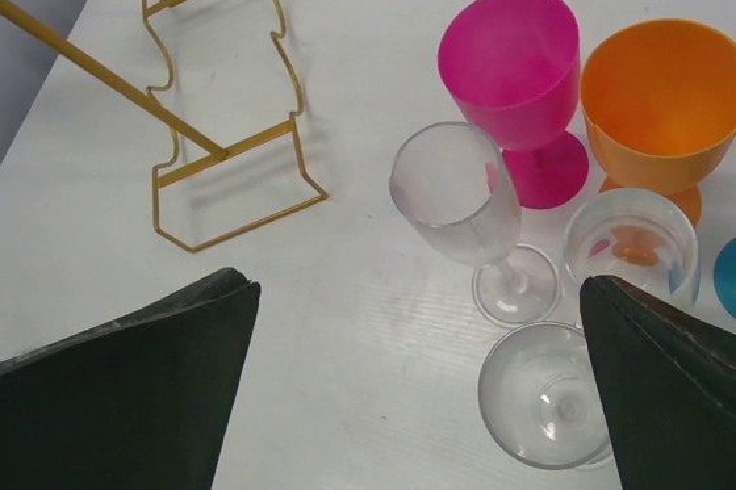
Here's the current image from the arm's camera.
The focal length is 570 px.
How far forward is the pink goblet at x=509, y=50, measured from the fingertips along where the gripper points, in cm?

Still 24.3 centimetres.

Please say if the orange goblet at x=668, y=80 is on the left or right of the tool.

Right!

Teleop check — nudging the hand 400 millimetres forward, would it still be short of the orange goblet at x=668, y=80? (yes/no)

no

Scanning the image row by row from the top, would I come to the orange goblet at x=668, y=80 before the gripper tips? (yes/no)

Yes.

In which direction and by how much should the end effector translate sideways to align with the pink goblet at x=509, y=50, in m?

That's 0.057 metres right.

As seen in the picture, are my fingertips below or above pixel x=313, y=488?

In the picture, the fingertips are above pixel x=313, y=488.

